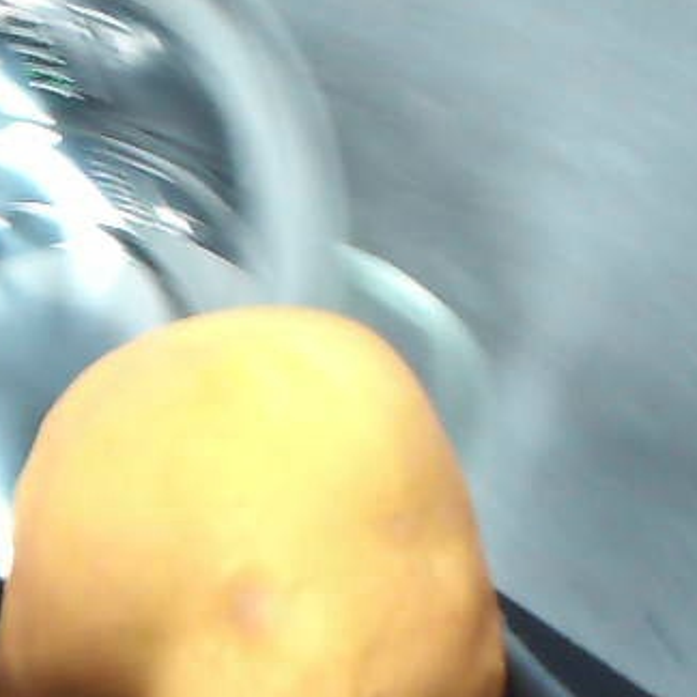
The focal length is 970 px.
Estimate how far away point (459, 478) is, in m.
0.105
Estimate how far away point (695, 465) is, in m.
0.320
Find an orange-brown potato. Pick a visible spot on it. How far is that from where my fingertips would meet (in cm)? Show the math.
Where the fingertips would meet: at (237, 605), depth ≈ 13.4 cm
Orange-brown potato: at (248, 657), depth ≈ 8.1 cm
Forward = object depth − fingertip depth = 8.1 − 13.4 = -5.3 cm
Right of the fingertips ≈ 0.1 cm
Down from the fingertips ≈ -0.6 cm
Straight-line distance = √(forward² + right² + down²) = √((-5.3)² + 0.1² + (-0.6)²) = 5.3 cm
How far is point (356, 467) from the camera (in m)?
0.093
